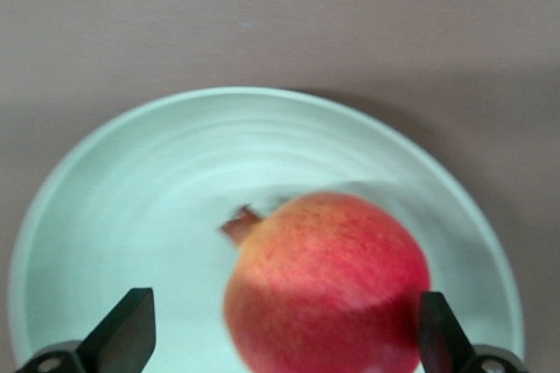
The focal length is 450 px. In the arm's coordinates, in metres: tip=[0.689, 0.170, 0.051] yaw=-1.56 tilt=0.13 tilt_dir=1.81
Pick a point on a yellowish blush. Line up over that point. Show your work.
Yellowish blush: at (261, 250)
Going straight down, the gripper lands at: (290, 301)
Error right in the picture ≈ -0.010 m
Error up in the picture ≈ 0.019 m
Picture right, in the arm's axes = (cos(yaw), sin(yaw)) = (cos(-1.56), sin(-1.56)) = (0.011, -1.000)
Picture up, in the arm's axes = (-sin(yaw), cos(yaw)) = (1.000, 0.011)
Move = error right × picture right + error up × picture up = -0.010 × (0.011, -1.000) + 0.019 × (1.000, 0.011) = (0.019, 0.010) m
Target = tip + move = (0.689, 0.170) + (0.019, 0.010) = (0.708, 0.180) m
Length of the move = √(0.019² + 0.010²) = 0.021 m
Lined up before the move (within 0.02 m)? 0.021 ≥ 0.02, so no
